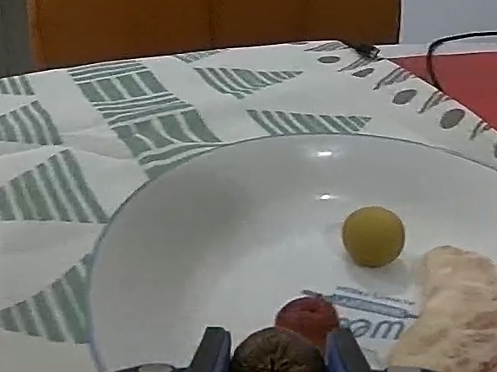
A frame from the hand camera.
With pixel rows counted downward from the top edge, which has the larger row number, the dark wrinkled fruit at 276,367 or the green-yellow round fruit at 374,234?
the dark wrinkled fruit
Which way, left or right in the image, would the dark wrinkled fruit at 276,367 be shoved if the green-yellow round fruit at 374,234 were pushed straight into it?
left
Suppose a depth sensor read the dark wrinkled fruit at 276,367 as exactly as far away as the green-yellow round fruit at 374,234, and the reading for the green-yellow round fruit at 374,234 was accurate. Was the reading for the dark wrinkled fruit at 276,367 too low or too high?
too high
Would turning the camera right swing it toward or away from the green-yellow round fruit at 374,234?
toward
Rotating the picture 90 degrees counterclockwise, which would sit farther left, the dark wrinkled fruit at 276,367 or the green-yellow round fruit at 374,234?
the green-yellow round fruit
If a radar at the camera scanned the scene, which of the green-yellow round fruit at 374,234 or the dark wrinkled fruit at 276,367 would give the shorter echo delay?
the dark wrinkled fruit
